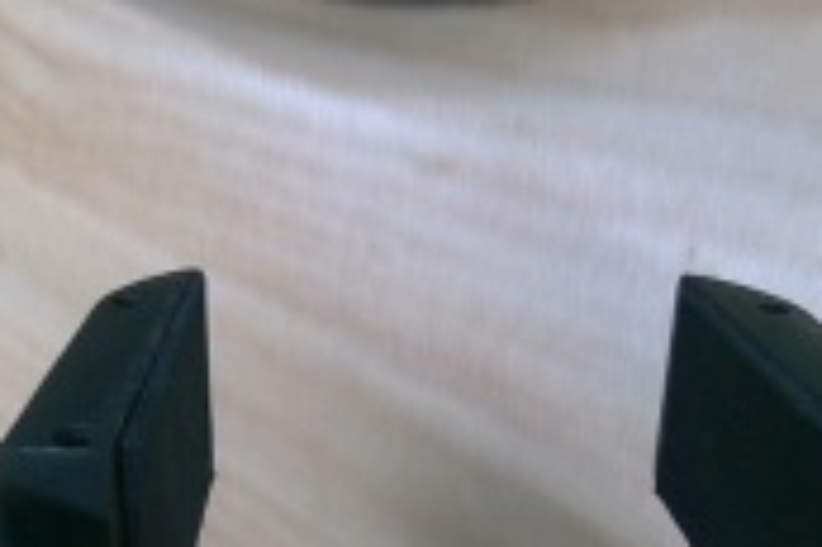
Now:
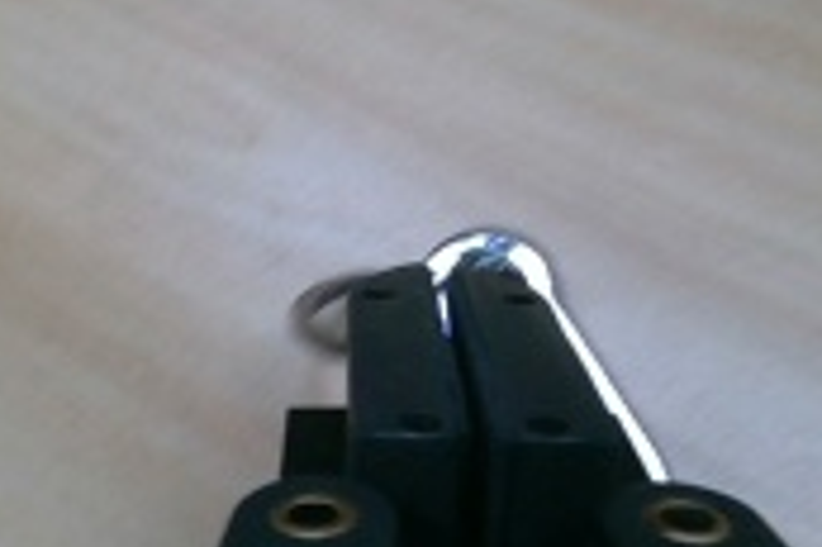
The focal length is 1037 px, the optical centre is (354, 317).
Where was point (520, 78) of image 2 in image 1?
[418, 524]
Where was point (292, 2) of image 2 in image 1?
hidden
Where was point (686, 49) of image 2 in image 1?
[608, 484]
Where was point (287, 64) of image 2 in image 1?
hidden
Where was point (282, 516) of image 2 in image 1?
on the gripper
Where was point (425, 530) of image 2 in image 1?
on the gripper
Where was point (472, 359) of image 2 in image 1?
on the gripper
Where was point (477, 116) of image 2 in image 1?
out of view
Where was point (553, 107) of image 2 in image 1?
out of view
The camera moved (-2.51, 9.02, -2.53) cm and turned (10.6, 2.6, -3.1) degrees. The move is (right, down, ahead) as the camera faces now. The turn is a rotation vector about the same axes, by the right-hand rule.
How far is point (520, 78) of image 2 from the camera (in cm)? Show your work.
Same point in image 1: (418, 524)
Lens distortion: small
Without the rotation = (418, 524) rotated by (-10.6, -2.6, 3.1) degrees = (356, 735)
Disparity in y = 735 − 78 = 657 px
Pixels from centre = 735 − 317 = 418 px
Depth = (focal length × move down − pixels from centre × move ahead) ÷ disparity = (1037 × 9.02 − 418 × (-2.53)) ÷ 657 = (9353.74 − (-1057.54)) ÷ 657 = 10411.28 ÷ 657 = 15.8 cm
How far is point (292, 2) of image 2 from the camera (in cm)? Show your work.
Same point in image 1: hidden, so can't triangulate
Depth by eye ≈ 17.0 cm
